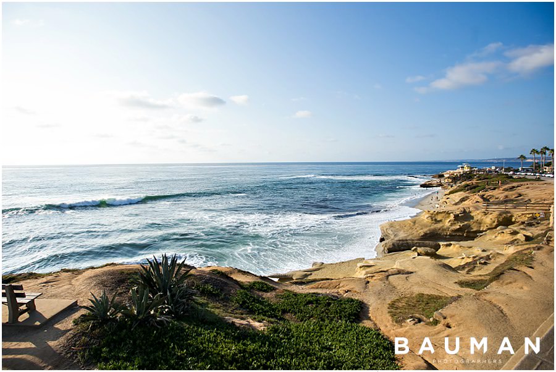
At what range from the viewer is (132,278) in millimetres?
7855

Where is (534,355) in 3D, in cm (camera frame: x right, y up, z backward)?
(448, -297, -486)

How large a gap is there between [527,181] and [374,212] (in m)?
25.2

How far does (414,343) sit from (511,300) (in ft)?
10.3

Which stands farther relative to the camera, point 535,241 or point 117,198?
point 117,198

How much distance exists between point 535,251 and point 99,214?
35004 millimetres

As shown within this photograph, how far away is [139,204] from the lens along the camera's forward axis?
1438 inches

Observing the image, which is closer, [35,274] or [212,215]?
[35,274]

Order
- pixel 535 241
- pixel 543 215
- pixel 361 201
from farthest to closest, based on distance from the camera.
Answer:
pixel 361 201 > pixel 543 215 > pixel 535 241

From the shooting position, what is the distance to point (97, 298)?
6875mm

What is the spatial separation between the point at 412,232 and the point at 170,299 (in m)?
16.0

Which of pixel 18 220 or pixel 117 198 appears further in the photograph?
pixel 117 198

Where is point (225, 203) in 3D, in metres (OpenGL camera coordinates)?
(-6.82, -2.27, -35.78)

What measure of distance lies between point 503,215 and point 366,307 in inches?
581

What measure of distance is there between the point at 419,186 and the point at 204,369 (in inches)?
2376

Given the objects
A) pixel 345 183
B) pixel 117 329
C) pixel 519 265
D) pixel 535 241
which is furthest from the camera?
pixel 345 183

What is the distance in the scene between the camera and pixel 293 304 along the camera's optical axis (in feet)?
27.2

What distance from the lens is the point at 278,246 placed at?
19.0 m

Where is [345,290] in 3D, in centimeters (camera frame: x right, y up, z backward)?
(242, -375, -993)

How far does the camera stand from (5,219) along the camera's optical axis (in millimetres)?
28047

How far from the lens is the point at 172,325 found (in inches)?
226

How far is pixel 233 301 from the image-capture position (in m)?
8.00

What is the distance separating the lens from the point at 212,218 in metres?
27.3
